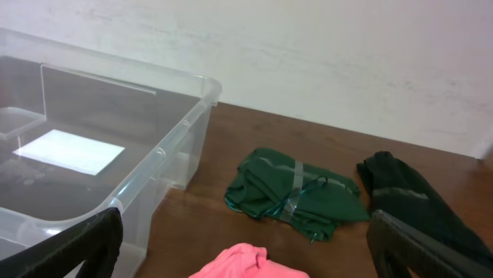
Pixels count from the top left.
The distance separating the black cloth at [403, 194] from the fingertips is 14 in.
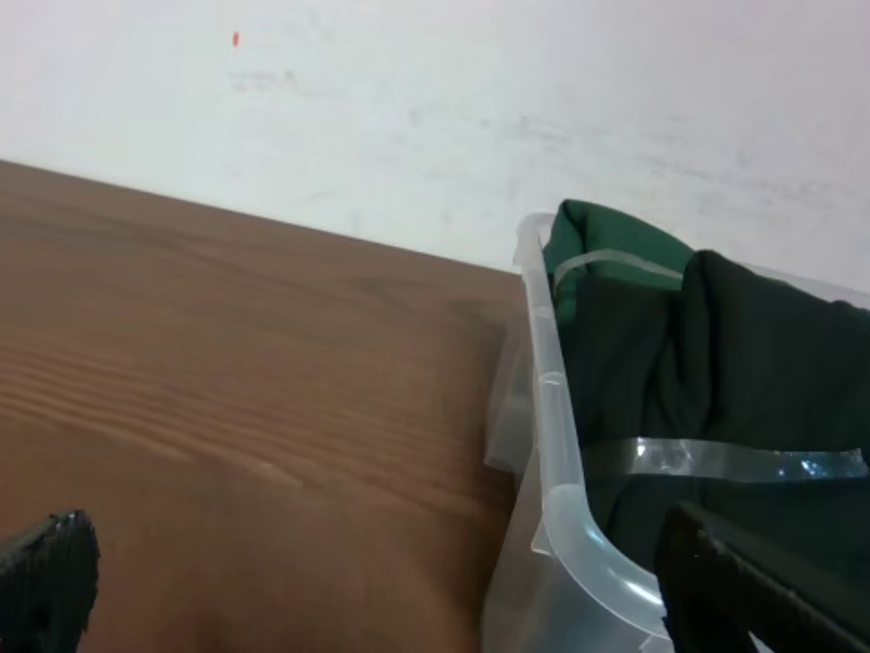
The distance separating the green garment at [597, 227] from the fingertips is 11 in.
